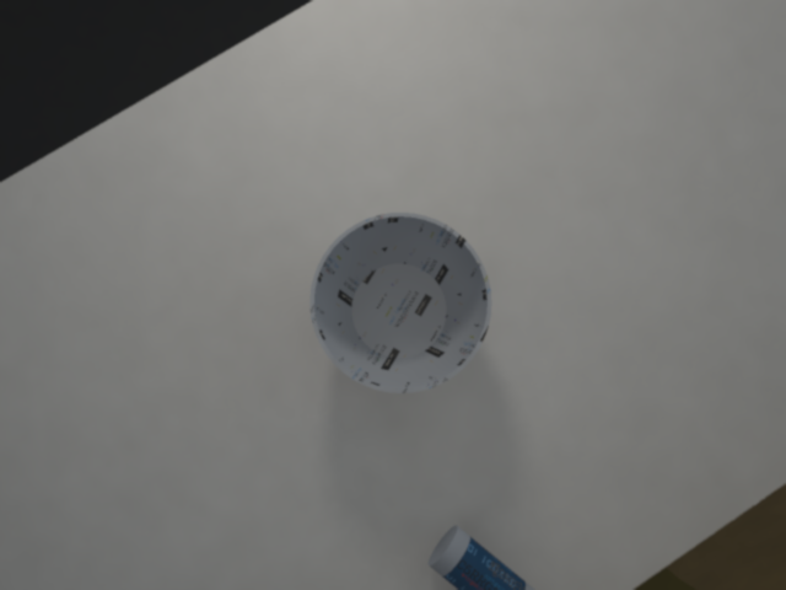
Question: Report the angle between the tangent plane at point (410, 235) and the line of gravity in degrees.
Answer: 20 degrees.

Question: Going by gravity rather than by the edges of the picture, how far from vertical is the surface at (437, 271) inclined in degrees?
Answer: 32 degrees.

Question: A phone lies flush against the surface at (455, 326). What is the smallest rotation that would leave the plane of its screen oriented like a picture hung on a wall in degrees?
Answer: 30 degrees.

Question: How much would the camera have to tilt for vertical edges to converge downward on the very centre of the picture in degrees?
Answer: 7 degrees.

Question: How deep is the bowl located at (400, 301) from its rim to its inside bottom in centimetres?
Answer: 7.8 cm.

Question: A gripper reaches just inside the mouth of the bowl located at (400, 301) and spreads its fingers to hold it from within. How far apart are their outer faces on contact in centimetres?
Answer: 15.3 cm.

